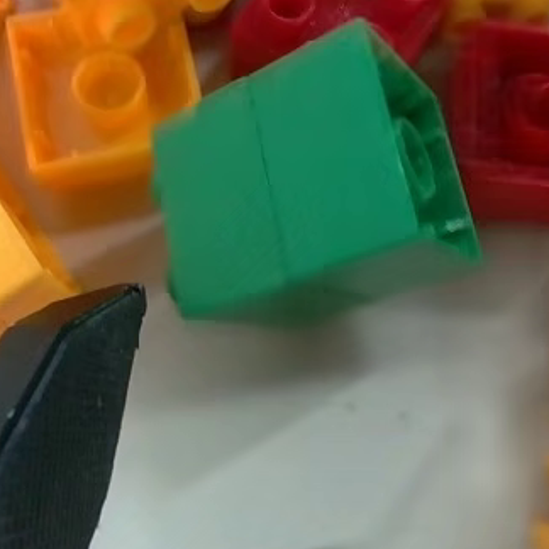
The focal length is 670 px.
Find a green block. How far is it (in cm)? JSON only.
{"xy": [312, 177], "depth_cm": 9.4}
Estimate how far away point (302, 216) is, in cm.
9.4
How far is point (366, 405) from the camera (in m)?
0.118
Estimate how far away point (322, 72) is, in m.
0.096
